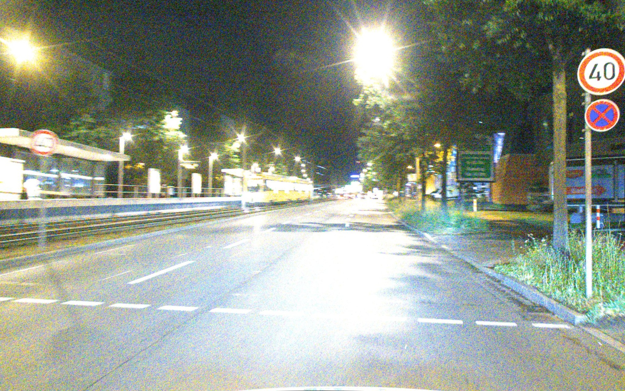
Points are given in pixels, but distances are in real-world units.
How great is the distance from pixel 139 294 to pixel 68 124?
4846 cm

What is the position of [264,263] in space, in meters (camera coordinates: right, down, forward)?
(-1.20, 1.52, 11.76)

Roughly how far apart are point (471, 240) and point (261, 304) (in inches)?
497

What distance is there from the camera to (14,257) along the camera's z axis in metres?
11.9

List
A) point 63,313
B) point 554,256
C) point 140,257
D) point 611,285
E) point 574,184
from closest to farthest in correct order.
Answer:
point 63,313 → point 611,285 → point 554,256 → point 140,257 → point 574,184

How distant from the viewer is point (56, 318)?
6.41 metres

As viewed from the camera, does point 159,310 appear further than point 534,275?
No

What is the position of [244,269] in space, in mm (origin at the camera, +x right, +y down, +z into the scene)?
(-1523, 1526, 10958)

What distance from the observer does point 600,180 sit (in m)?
24.4

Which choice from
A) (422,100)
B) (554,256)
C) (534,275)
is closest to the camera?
(534,275)

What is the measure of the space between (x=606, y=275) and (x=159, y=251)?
10.1 meters

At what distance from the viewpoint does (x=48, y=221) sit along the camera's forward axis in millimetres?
26355

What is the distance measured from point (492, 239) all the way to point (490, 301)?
10.4 m

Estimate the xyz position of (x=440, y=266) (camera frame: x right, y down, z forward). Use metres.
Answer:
(2.75, 1.59, 11.80)

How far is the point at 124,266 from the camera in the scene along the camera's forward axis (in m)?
10.8

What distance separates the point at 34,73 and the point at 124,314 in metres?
73.7

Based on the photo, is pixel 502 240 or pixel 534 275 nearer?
pixel 534 275

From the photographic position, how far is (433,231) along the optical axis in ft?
72.4

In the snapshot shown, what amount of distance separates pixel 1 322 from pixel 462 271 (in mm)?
8461

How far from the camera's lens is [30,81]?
235 ft

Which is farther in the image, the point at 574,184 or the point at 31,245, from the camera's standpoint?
the point at 574,184

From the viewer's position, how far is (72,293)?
7.90 metres

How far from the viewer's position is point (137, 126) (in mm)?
63532
